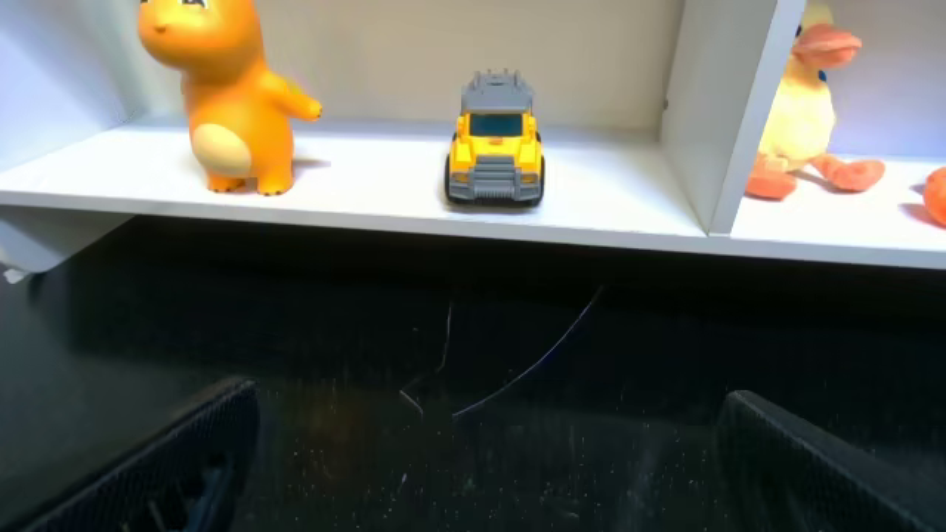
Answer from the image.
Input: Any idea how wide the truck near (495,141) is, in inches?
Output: 2.0 in
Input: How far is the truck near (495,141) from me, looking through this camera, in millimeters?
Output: 284 mm
